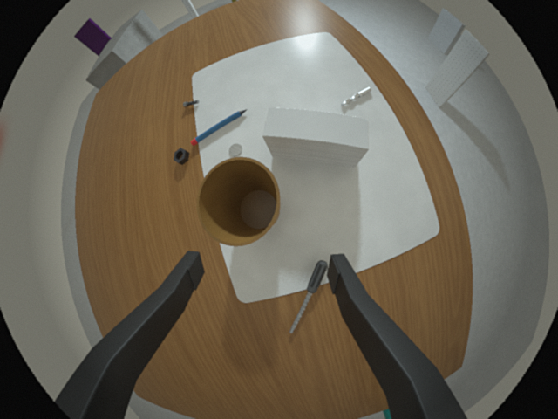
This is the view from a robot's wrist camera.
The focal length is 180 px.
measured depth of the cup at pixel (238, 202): 0.252 metres
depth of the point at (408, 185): 0.231 metres
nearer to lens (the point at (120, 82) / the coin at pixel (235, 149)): the coin at pixel (235, 149)
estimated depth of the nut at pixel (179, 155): 0.287 metres
